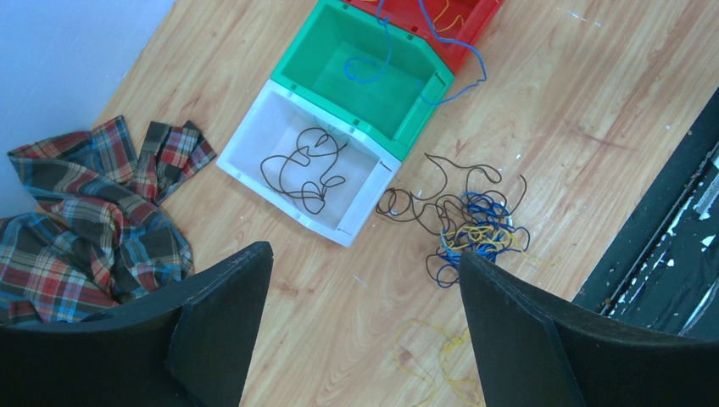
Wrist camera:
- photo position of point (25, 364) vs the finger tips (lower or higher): lower
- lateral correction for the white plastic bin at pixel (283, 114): left
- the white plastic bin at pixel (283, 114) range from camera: 0.477 m
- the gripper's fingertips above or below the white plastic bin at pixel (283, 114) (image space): below
